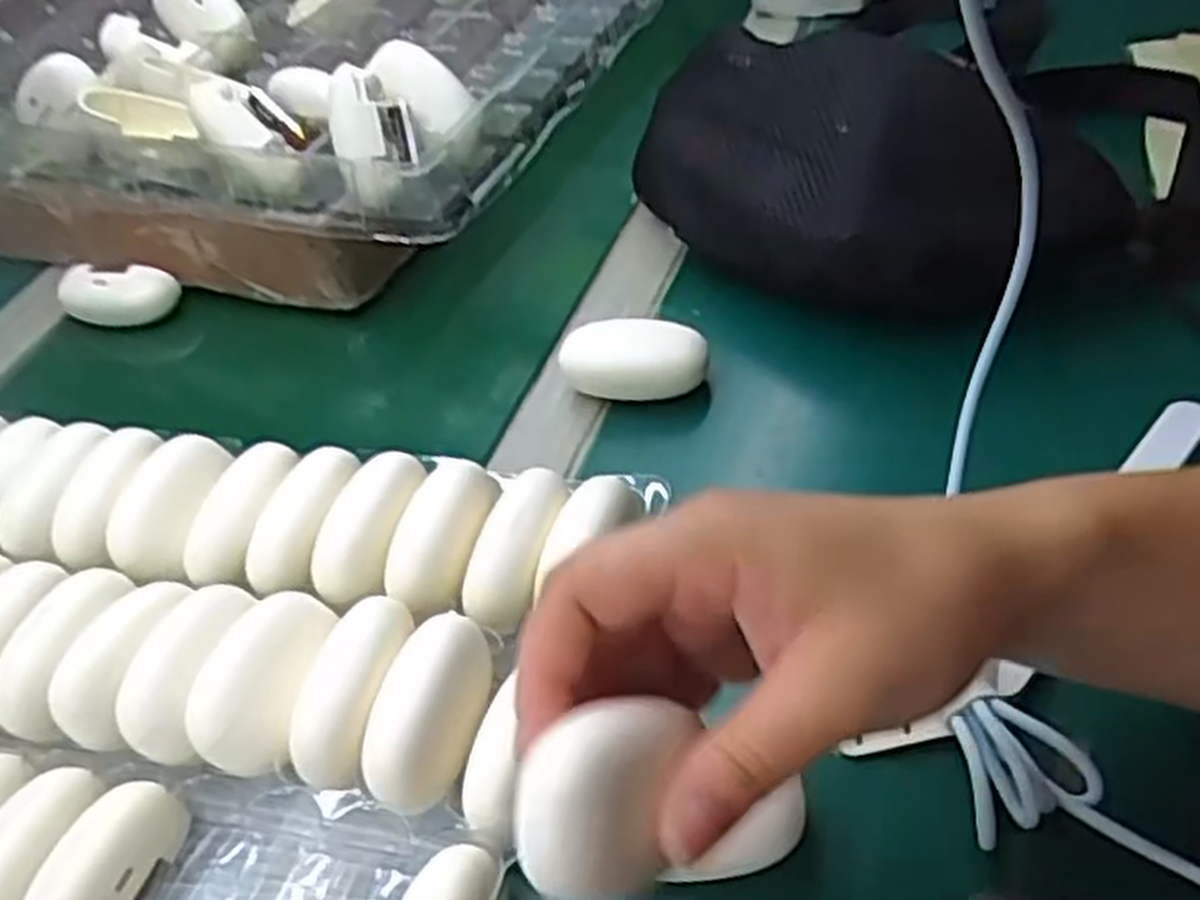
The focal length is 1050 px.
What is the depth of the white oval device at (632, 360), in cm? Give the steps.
Edges: (556, 360), (709, 360)
Actual span ≈ 7.2 cm
Span in pixels = 709 − 556 = 153 px
Distance = focal length × actual span / span in pixels = 1050 × 7.2 / 153 = 49.4 cm
